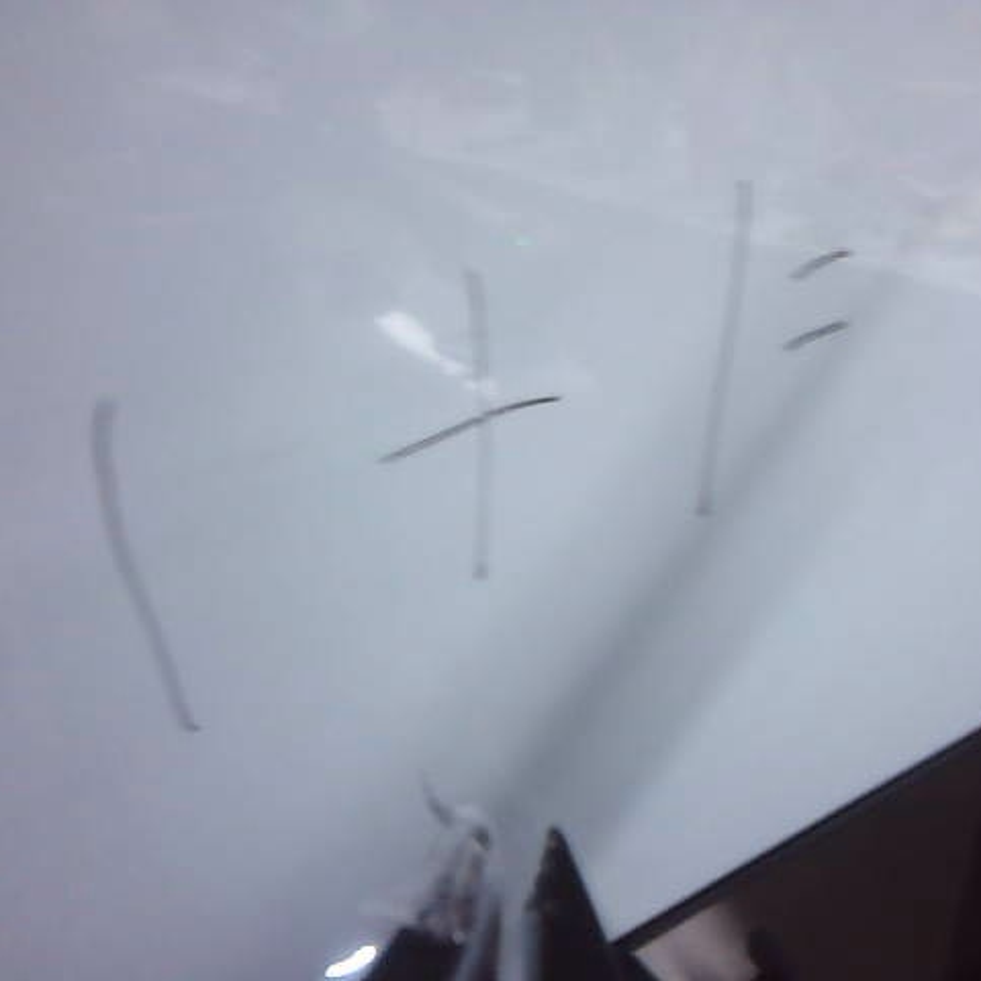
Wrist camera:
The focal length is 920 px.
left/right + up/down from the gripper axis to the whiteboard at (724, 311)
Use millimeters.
Move 49 mm to the right and 24 mm down.
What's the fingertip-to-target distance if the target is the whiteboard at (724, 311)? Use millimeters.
About 260 mm from the whiteboard.
